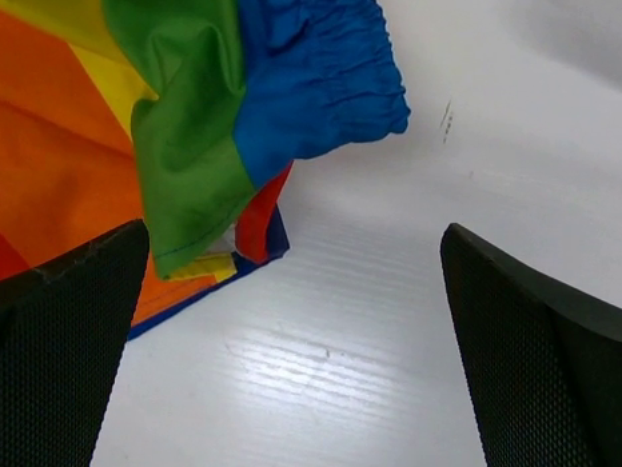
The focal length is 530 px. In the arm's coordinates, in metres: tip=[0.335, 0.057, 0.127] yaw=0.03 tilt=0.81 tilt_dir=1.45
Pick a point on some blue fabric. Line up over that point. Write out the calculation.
Blue fabric: pixel (323, 84)
Spot straight below the gripper: (274, 198)
Offset right in the image ≈ 0.014 m
Offset up in the image ≈ 0.045 m
Image right, in the arm's axes = (cos(yaw), sin(yaw)) = (cos(0.03), sin(0.03)) = (1.000, 0.030)
Image up, in the arm's axes = (-sin(yaw), cos(yaw)) = (-0.030, 1.000)
Move = offset right × image right + offset up × image up = 0.014 × (1.000, 0.030) + 0.045 × (-0.030, 1.000) = (0.013, 0.045) m
Goal = tip + move = (0.335, 0.057) + (0.013, 0.045) = (0.348, 0.102) m
Length of the move = √(0.013² + 0.045²) = 0.047 m
Lined up before the move (within 0.02 m)? 0.047 ≥ 0.02, so no
